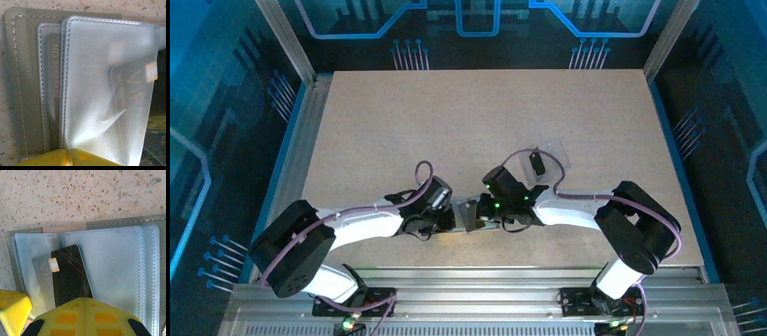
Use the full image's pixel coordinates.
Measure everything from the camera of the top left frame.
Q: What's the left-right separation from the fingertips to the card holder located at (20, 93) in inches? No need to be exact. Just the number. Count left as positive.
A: 1
